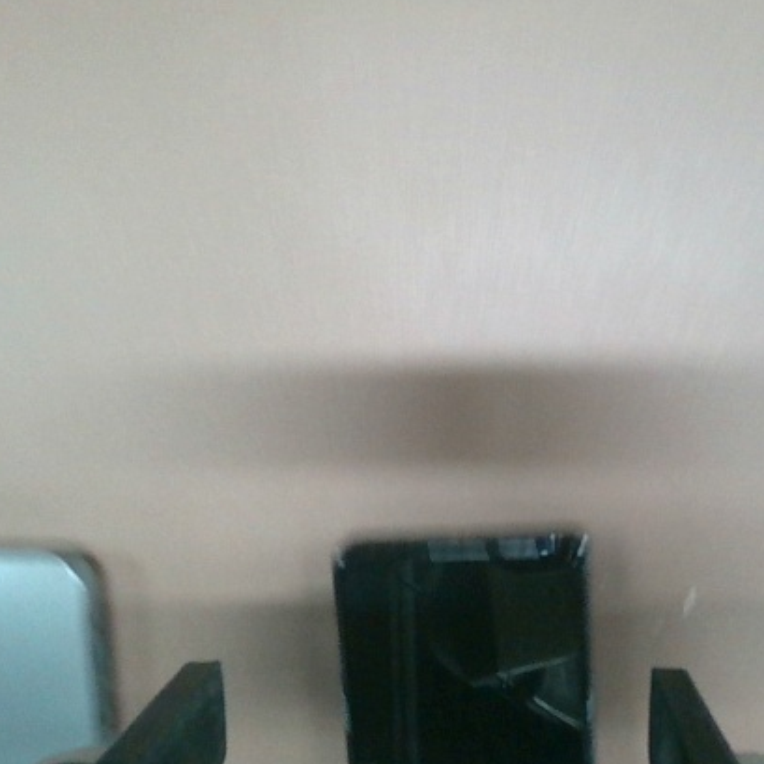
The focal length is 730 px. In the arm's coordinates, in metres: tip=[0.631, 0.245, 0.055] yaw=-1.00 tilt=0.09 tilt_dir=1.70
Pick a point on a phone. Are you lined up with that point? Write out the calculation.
Phone: at (460, 628)
Going straight down, the gripper lands at: (465, 616)
Offset right in the picture ≈ -0.001 m
Offset up in the picture ≈ -0.004 m
Picture right, in the arm's axes = (cos(yaw), sin(yaw)) = (cos(-1.00), sin(-1.00)) = (0.540, -0.841)
Picture up, in the arm's axes = (-sin(yaw), cos(yaw)) = (0.841, 0.540)
Move = offset right × picture right + offset up × picture up = -0.001 × (0.540, -0.841) + (-0.004) × (0.841, 0.540) = (-0.004, -0.001) m
Goal = tip + move = (0.631, 0.245) + (-0.004, -0.001) = (0.627, 0.244) m
Distance to move = √((-0.004)² + (-0.001)²) = 0.004 m
Lined up (within 0.02 m)? 0.004 < 0.02, so yes
